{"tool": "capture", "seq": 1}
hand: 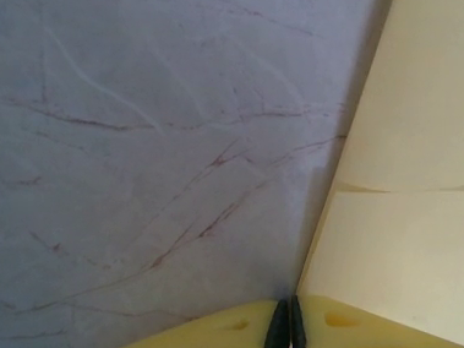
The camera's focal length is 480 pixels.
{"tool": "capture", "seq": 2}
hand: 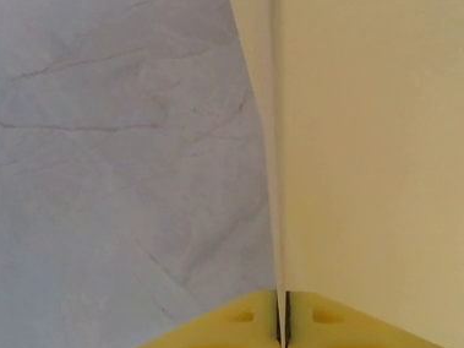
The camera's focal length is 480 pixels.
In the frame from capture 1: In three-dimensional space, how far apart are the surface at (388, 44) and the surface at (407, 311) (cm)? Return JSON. {"result_cm": 6.4}
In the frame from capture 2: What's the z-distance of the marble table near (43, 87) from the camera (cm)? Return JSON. {"result_cm": 16.9}
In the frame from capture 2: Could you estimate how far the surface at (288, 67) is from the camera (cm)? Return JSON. {"result_cm": 15.5}
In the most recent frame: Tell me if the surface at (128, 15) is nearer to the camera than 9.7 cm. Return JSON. {"result": false}
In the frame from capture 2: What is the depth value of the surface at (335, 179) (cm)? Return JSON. {"result_cm": 15.2}
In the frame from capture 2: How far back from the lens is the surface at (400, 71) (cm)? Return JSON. {"result_cm": 14.8}
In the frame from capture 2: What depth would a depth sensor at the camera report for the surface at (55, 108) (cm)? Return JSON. {"result_cm": 16.8}
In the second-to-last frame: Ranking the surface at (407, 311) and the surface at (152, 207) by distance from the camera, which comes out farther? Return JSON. {"result": "surface at (407, 311)"}
